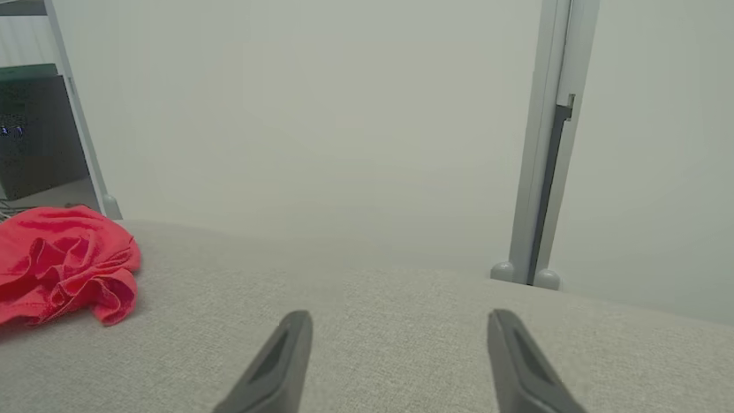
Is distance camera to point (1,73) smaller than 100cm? No
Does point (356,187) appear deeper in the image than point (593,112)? Yes
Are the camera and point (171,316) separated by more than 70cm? No
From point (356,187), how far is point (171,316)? Approximately 48.8cm
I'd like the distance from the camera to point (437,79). Approximately 66.7cm
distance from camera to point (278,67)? Approximately 77.9cm
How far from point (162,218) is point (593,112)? Approximately 90.1cm
